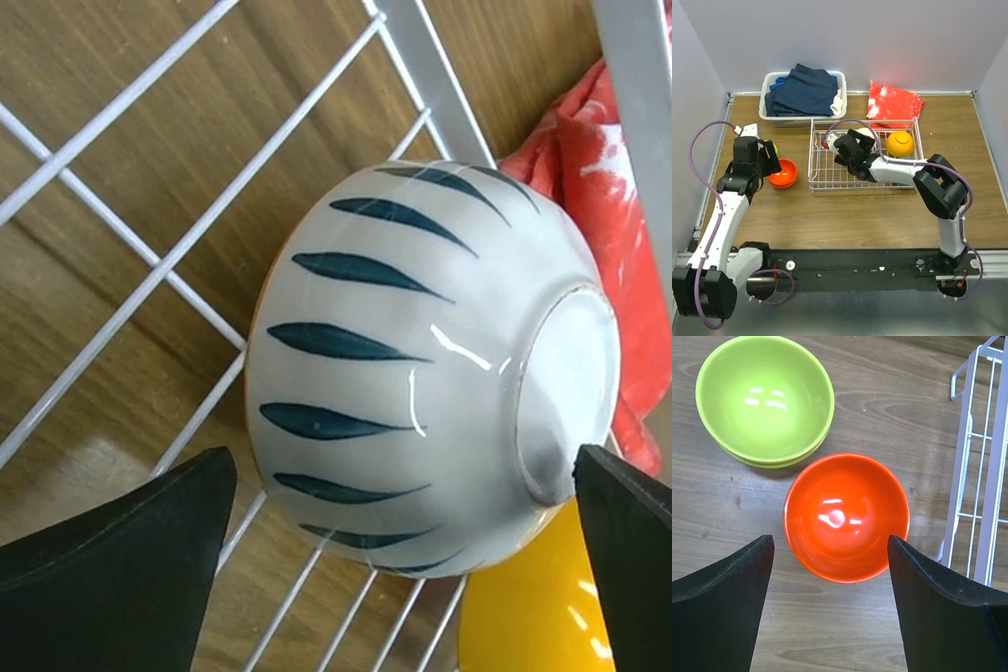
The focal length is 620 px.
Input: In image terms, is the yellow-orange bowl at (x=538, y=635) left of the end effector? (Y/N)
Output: N
